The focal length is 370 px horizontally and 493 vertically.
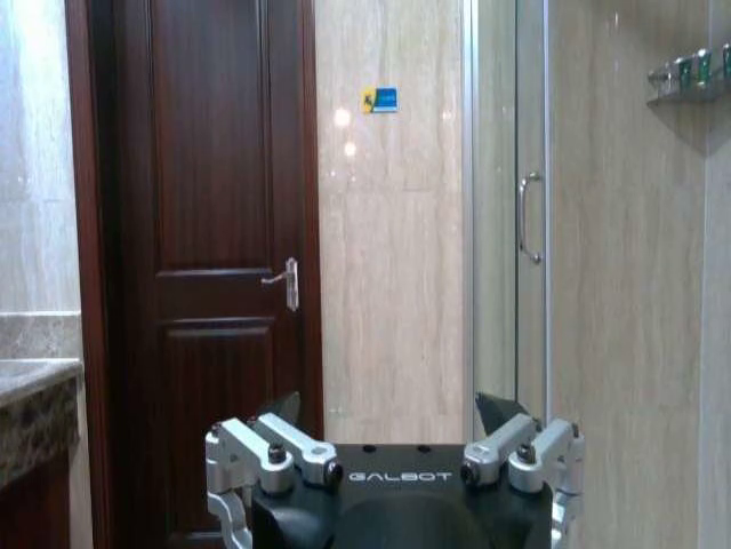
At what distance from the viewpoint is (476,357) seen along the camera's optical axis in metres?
1.342

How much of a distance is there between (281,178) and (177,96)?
1.495 ft

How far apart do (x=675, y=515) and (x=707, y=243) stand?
2.587ft

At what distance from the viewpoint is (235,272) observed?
1.412 m

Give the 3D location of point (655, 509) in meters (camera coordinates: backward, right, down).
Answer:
(-1.406, 1.096, 0.666)

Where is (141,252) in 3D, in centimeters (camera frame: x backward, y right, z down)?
(-139.1, -87.6, -7.7)

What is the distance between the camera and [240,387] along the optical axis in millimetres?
1423

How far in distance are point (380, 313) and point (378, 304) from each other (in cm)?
2.7

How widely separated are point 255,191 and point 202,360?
0.531 m

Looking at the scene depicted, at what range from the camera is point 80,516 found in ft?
4.274

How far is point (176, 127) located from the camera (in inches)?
54.73

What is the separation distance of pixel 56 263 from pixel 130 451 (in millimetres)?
581

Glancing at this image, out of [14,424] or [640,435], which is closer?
[14,424]

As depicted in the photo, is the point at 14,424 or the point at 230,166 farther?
the point at 230,166

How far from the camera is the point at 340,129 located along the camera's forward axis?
1.324m

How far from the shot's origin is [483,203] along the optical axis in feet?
4.360

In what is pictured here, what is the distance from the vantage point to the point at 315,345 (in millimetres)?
1312

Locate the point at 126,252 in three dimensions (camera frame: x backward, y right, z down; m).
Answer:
(-1.387, -0.931, -0.077)

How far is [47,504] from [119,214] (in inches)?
30.74

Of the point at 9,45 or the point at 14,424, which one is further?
the point at 9,45

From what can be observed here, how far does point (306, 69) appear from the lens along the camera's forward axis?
4.249 feet
